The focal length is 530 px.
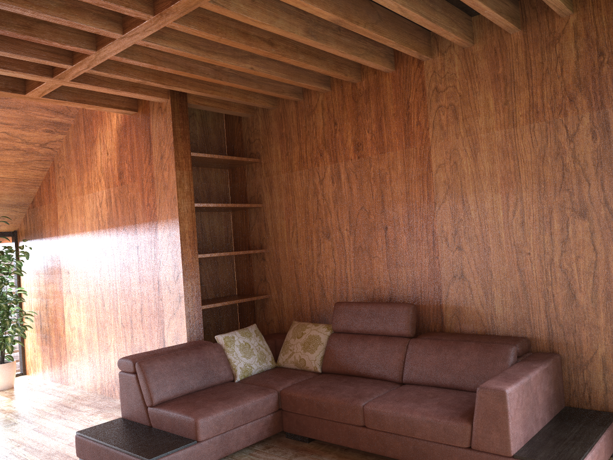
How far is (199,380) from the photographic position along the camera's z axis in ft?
10.9

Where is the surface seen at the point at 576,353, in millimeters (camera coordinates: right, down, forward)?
(1417, 653, 2875)

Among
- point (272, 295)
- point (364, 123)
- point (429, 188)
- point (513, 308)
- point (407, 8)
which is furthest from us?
point (272, 295)

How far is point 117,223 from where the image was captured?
172 inches

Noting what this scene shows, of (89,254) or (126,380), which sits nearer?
(126,380)

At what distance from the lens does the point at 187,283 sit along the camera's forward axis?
382 centimetres

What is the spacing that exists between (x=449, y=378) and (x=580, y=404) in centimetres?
70

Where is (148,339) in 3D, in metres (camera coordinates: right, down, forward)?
(-1.29, 0.83, 4.11)

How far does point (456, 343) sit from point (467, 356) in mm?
116

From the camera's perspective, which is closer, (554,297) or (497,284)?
(554,297)

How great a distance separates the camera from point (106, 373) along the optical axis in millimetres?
4571

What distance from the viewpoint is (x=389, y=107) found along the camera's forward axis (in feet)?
11.8

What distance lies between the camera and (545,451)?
2.34 m

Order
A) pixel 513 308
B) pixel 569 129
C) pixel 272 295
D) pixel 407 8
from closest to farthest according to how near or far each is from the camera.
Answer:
pixel 407 8, pixel 569 129, pixel 513 308, pixel 272 295

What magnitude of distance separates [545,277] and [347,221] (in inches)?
55.9

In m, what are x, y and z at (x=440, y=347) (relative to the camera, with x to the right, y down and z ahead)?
(0.73, 0.66, 3.08)

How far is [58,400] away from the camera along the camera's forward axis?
4560 millimetres

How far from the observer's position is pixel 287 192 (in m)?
4.25

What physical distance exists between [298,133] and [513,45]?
5.62 ft

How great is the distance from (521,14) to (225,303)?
2778 mm

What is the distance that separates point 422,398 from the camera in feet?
9.22

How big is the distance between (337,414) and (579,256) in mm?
1570
